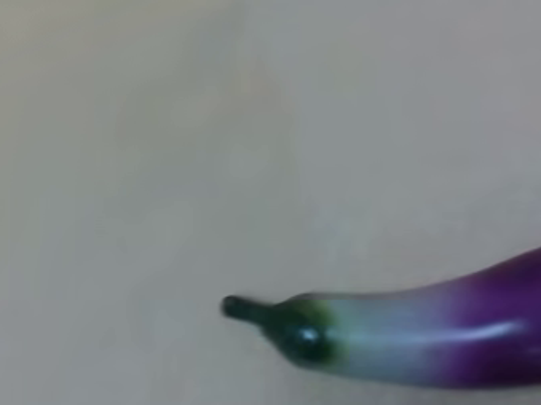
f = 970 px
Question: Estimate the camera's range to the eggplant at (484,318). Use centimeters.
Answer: About 34.1 cm from the camera.

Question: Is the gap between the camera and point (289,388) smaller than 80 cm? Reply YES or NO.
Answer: YES

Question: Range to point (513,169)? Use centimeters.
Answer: Its depth is about 36.7 cm.

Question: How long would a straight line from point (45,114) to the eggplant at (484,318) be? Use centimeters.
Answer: It comes to 17.4 cm.

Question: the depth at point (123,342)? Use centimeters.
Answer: That's 35.1 cm.

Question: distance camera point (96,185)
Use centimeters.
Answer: Around 35.7 cm.

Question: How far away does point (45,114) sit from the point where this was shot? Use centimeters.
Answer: I'd estimate 36.0 cm.

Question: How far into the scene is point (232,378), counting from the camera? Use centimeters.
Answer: Maybe 35.1 cm.

